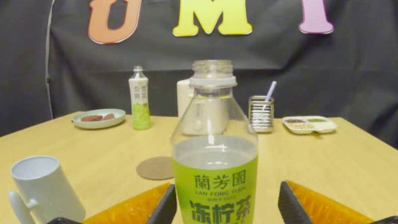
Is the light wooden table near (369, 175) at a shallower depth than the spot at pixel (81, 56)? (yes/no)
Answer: yes
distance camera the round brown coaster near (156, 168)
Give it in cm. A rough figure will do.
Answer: about 38cm
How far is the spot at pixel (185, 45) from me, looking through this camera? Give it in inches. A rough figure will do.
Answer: about 32in
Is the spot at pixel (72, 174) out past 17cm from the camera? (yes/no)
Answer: yes
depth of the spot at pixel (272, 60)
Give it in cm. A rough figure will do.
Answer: about 76cm
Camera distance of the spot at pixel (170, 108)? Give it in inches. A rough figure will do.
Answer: about 35in
